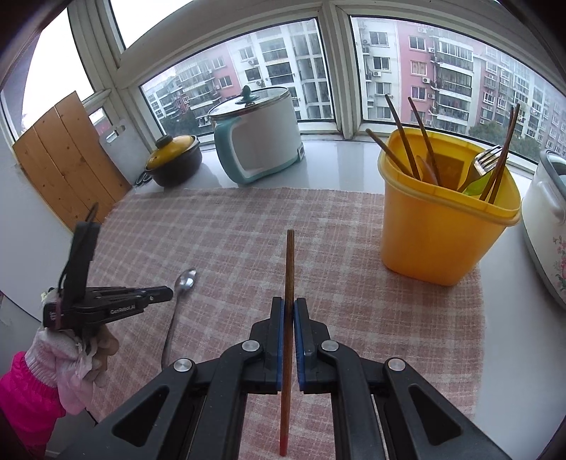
> need distance pixel (421, 162) to pixel (226, 152)
A) 29.0 cm
B) 15.6 cm
A
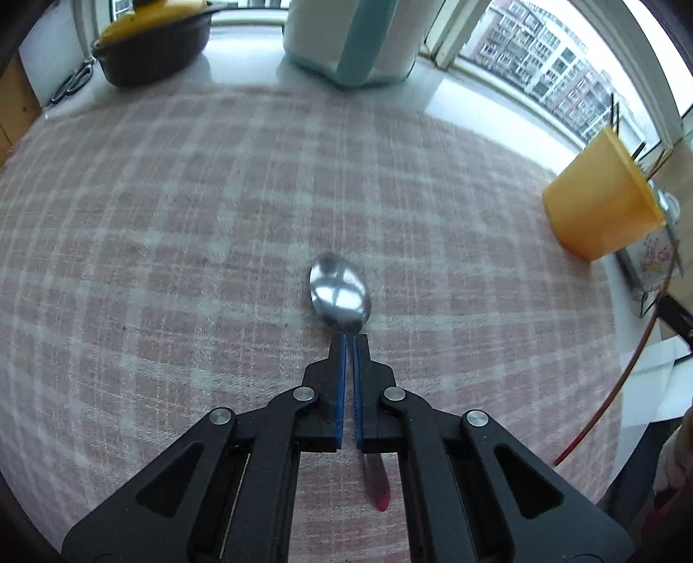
> need distance pixel (403, 417) to pixel (412, 63)
A) 77.7 cm
B) 36.4 cm
C) 17.0 cm
B
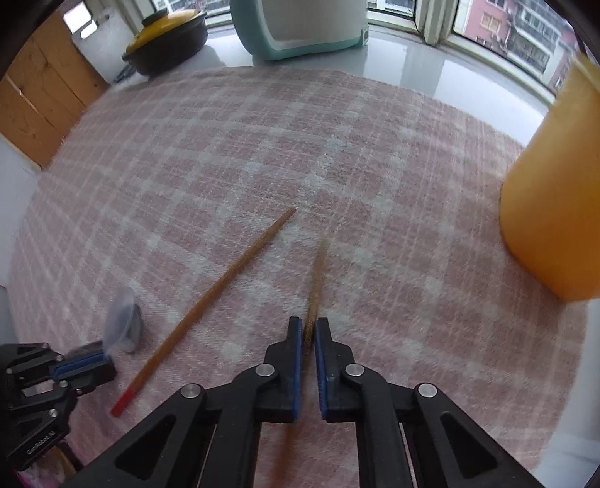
> need distance pixel (143, 88) to pixel (432, 157)
A) 43.2 cm
B) 69.2 cm
A
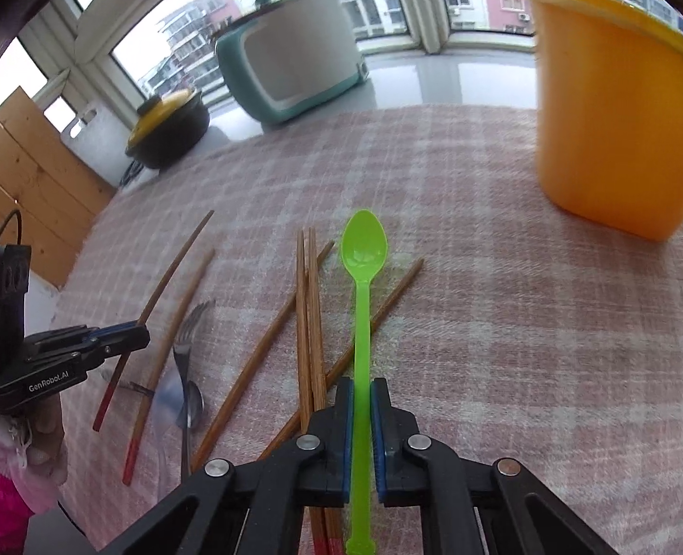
> need distance pixel (379, 342) to pixel (195, 402)
A) 17.4 cm
B) 8.7 cm
C) 12.3 cm
C
